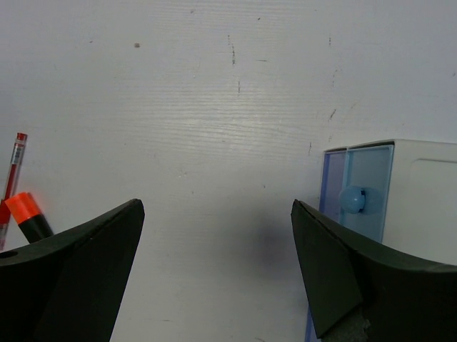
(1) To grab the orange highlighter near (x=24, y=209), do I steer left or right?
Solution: From the hand's current position, the orange highlighter near (x=24, y=209) is to the left.
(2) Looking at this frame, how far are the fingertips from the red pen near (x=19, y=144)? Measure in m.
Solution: Right now, the red pen near (x=19, y=144) is 0.315 m from the gripper tips.
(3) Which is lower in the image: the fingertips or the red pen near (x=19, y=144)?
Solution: In the image, the fingertips appear lower than the red pen near (x=19, y=144).
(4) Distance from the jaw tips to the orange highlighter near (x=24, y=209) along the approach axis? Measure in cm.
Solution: Along where the gripper points, the separation between its tips and the orange highlighter near (x=24, y=209) is 9.1 cm.
